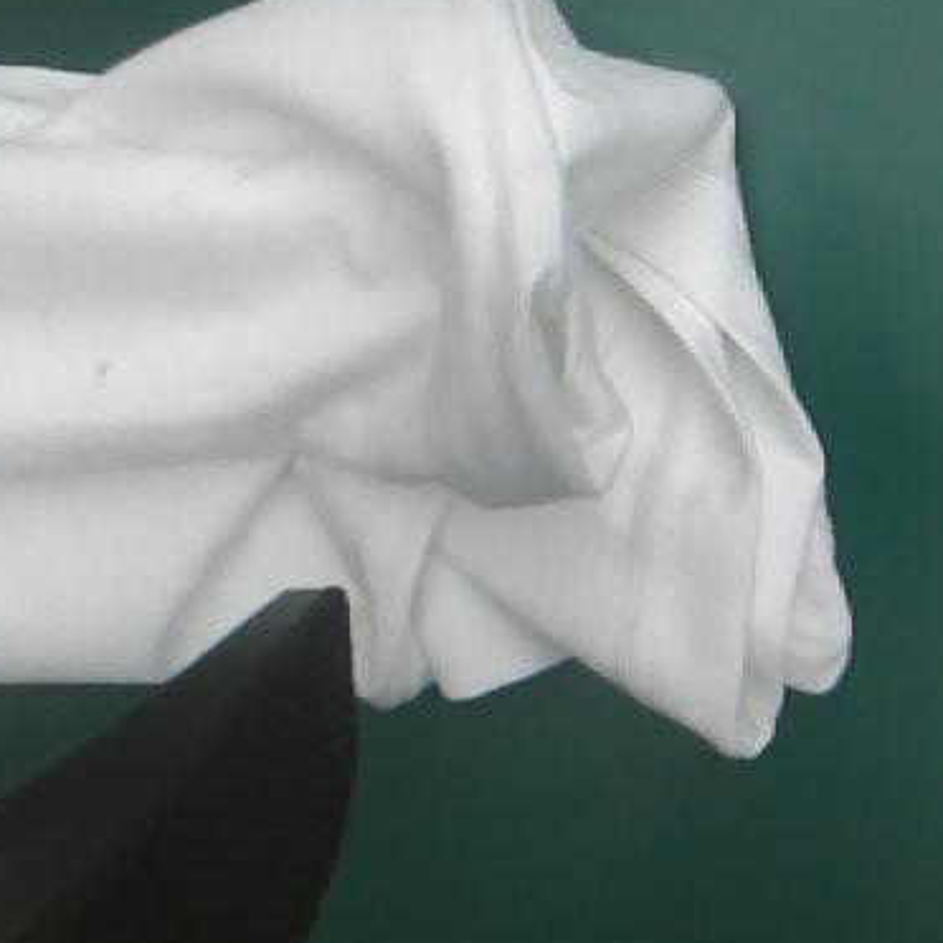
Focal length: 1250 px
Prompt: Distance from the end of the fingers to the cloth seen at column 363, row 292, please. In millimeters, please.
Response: Approximately 102 millimetres.

